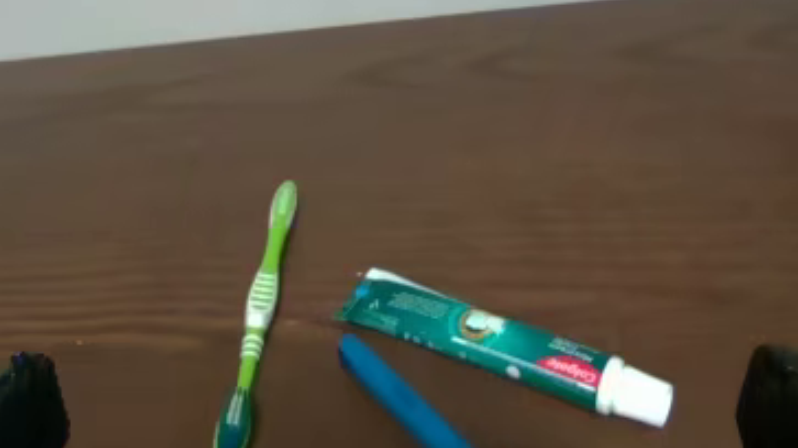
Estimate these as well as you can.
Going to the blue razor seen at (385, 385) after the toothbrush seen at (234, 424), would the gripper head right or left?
Right
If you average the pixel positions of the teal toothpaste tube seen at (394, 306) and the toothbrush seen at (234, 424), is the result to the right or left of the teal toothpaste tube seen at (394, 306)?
Left
